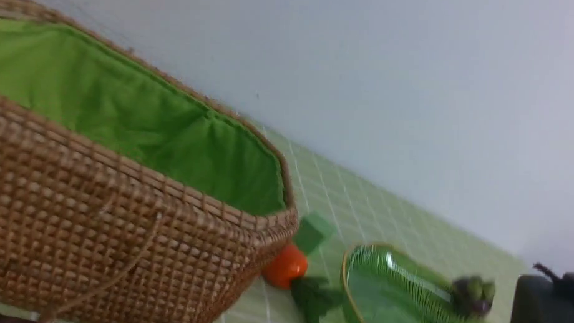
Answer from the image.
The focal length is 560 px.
3D distance between the spot at column 171, row 109 and the spot at column 485, row 129 (m) = 0.600
distance from camera to the spot at column 171, row 109 (m) = 0.481
the spot at column 178, row 11 depth (from camera) (m) = 0.743
the spot at column 431, row 285 depth (m) = 0.684
depth difference (the spot at column 485, row 129 farther than the spot at column 191, row 97) (m) = 0.431
